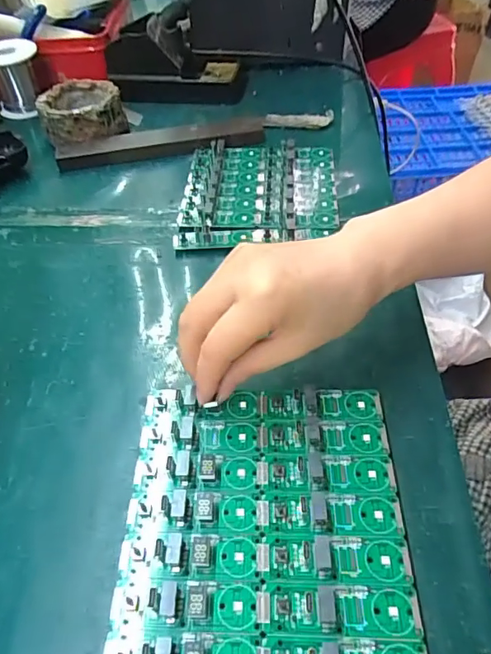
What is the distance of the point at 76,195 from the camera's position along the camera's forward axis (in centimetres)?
46.5

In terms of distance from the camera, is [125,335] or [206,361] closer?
[206,361]

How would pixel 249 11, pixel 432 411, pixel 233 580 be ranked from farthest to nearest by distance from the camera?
pixel 249 11, pixel 432 411, pixel 233 580

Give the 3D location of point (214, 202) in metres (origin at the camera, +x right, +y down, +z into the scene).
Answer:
(-0.029, -0.108, 0.434)

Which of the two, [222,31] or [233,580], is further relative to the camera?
[222,31]

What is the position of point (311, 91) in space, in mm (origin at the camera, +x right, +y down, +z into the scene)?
(77, -278, 598)

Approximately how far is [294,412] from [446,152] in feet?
3.335

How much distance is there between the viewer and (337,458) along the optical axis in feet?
0.879

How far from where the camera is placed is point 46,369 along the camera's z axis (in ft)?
1.091

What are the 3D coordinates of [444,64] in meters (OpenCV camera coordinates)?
(0.588, -0.777, 1.519)

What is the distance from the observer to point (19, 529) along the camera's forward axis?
0.260 meters

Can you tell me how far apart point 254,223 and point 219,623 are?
305 mm

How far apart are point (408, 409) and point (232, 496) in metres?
0.126

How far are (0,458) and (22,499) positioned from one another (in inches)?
1.31

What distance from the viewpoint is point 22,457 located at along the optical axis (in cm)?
28.9

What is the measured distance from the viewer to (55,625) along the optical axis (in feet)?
0.754

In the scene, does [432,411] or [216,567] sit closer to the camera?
[216,567]

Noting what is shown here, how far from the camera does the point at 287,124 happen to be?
540mm

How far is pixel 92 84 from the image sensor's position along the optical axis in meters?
0.541

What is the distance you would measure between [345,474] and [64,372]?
0.196m

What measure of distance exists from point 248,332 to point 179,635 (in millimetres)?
141

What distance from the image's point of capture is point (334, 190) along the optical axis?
0.456 m

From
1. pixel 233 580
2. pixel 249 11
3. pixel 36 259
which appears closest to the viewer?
pixel 233 580
